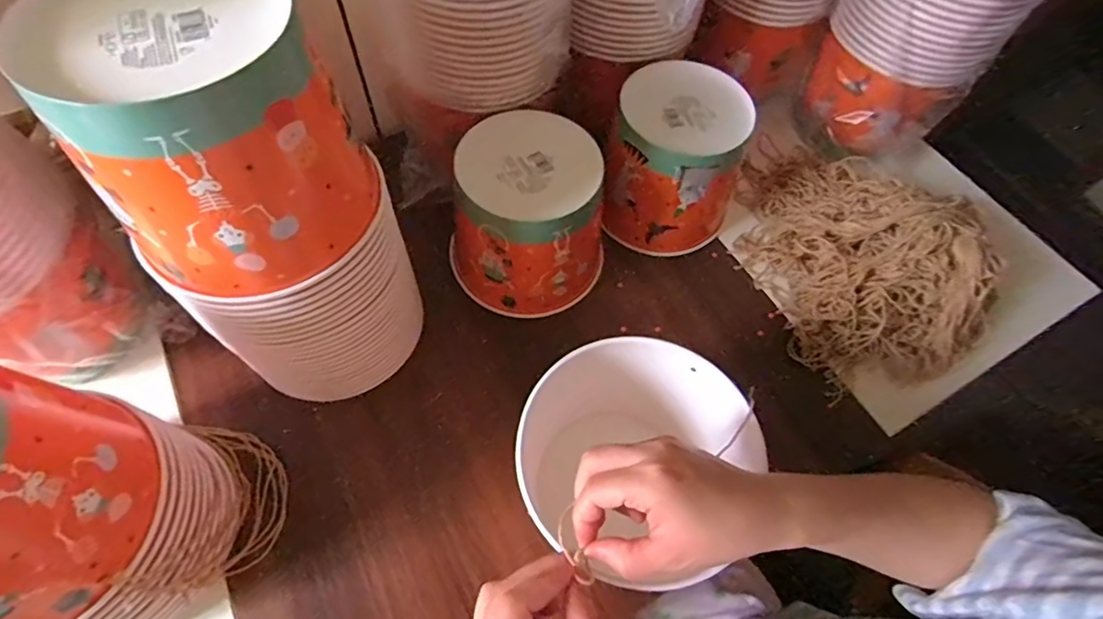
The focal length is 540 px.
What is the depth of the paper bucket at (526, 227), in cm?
51.7
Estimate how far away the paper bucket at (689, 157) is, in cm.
55.9
